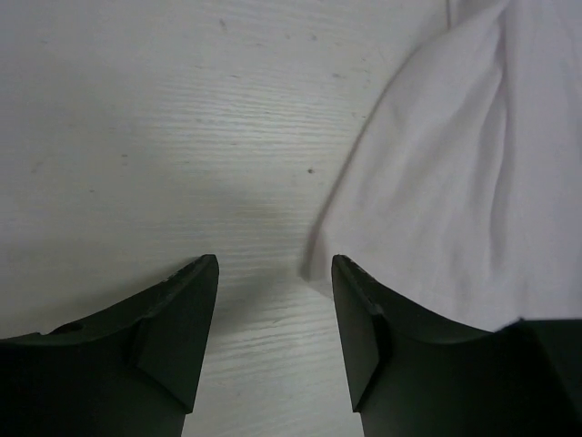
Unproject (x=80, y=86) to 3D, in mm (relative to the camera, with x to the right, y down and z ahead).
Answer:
(-75, -50, 130)

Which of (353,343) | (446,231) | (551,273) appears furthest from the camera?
(551,273)

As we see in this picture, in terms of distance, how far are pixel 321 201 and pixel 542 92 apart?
0.612ft

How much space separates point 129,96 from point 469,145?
0.189 m

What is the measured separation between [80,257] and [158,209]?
0.034 metres

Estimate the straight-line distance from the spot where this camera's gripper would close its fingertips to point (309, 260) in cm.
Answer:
3.0

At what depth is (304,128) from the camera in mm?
168

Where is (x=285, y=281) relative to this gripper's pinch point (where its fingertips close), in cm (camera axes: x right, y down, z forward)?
(0.6, 1.1, 2.0)

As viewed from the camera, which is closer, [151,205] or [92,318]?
[92,318]

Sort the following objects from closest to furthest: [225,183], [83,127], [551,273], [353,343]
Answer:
[353,343] → [83,127] → [225,183] → [551,273]

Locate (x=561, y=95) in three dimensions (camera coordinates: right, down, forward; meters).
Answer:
(0.195, -0.090, 0.247)

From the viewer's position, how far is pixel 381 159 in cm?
18.7

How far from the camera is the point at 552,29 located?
0.776 ft

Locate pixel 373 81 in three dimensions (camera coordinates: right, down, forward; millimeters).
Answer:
(46, -73, 182)

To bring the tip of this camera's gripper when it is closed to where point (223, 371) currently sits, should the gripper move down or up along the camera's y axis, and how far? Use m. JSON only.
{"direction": "down", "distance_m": 0.051}

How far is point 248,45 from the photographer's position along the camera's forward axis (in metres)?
0.154

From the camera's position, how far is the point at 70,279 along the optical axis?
13.3 cm

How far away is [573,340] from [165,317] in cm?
8.3

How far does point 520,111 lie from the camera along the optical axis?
0.230m

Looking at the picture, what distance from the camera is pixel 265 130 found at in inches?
6.30

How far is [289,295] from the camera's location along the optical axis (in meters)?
0.171

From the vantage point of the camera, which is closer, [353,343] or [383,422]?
[383,422]

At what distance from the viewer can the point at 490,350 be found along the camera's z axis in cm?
4.1

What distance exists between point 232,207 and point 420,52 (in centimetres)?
13.6

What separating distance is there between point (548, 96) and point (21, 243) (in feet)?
1.030

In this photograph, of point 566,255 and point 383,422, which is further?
point 566,255

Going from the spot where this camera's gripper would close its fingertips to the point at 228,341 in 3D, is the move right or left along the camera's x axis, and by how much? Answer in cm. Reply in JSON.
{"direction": "left", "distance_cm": 2.0}
